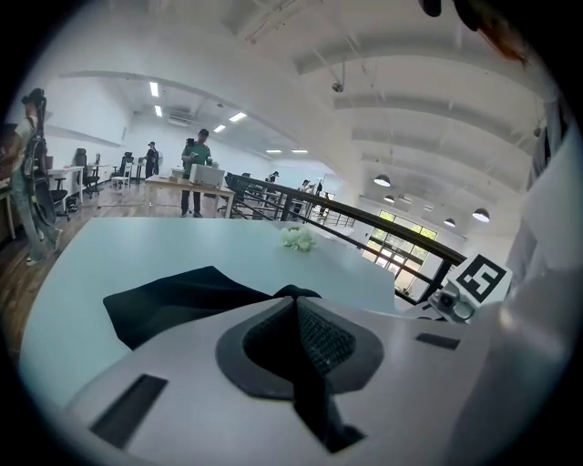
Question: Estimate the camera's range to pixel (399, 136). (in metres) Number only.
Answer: 2.802

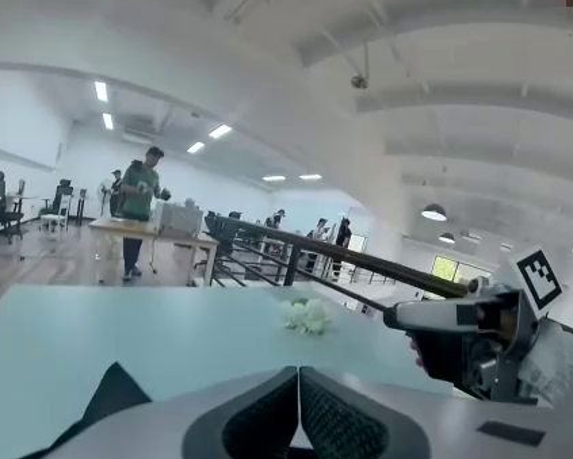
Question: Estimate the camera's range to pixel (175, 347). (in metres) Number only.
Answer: 0.330

